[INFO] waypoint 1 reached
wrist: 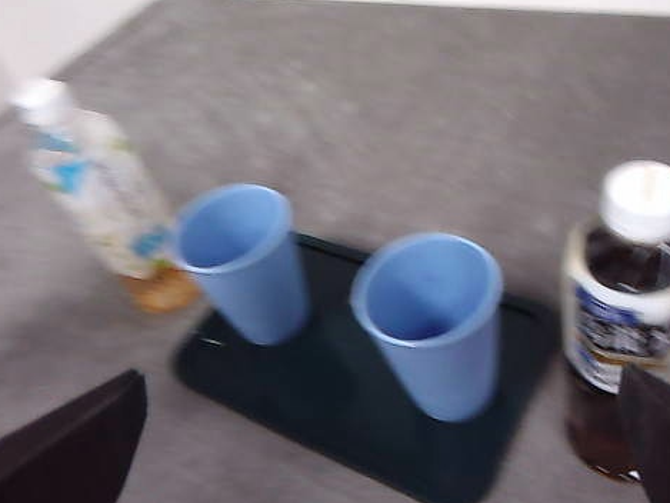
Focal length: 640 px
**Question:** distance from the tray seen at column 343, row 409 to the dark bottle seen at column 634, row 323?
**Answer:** 9.3 in

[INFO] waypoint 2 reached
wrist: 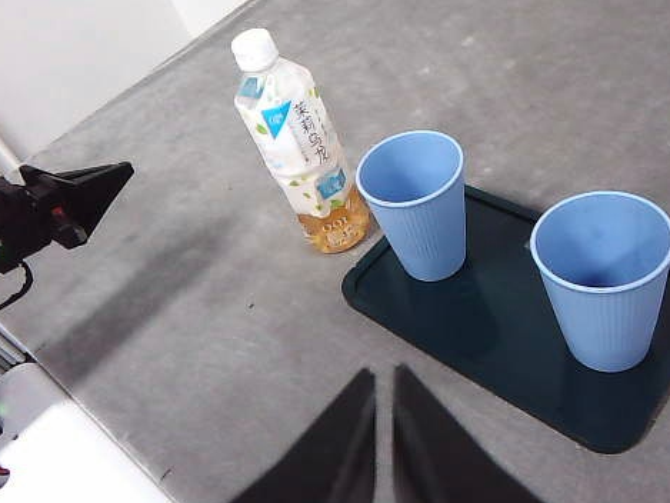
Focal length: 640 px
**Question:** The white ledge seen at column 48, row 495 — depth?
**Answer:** 20.7 in

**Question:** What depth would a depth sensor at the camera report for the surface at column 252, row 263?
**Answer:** 24.7 in

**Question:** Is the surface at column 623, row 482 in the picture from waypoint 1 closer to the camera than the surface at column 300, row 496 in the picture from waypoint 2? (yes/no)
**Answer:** No

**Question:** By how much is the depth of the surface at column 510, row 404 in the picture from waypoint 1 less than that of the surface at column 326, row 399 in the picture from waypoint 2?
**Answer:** 3.4 in

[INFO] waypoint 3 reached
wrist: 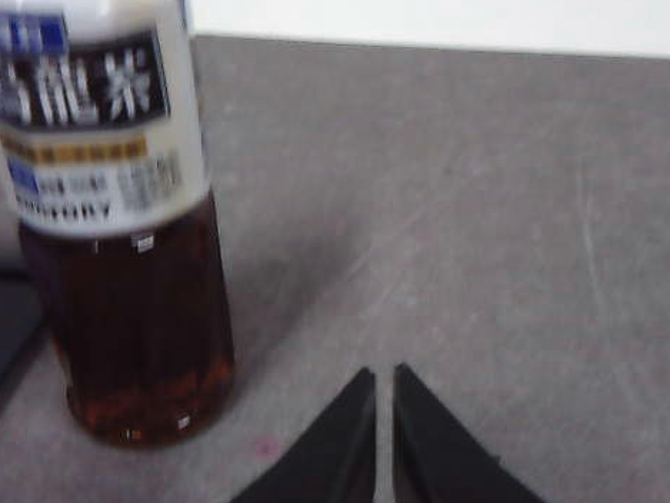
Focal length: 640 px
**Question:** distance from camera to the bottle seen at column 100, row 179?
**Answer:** 7.5 in

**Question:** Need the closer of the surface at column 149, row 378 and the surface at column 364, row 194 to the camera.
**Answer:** The surface at column 149, row 378

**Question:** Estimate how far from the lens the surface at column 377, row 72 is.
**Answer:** 23.9 in

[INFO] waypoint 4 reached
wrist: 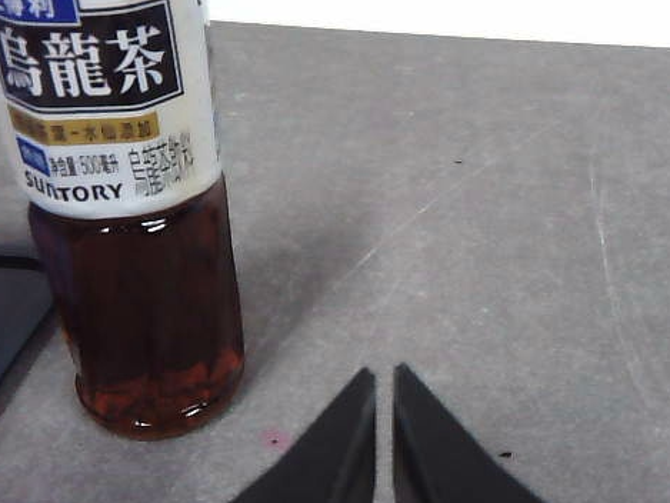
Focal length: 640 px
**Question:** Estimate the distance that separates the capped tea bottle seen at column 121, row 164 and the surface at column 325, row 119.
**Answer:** 12.5 in

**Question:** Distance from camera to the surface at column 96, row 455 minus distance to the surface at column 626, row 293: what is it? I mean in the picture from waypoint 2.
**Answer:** 7.0 in

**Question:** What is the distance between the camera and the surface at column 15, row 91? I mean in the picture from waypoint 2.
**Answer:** 57.2 in

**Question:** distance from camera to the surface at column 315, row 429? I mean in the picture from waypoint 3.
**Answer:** 3.8 in

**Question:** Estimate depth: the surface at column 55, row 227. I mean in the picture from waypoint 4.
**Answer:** 8.0 in

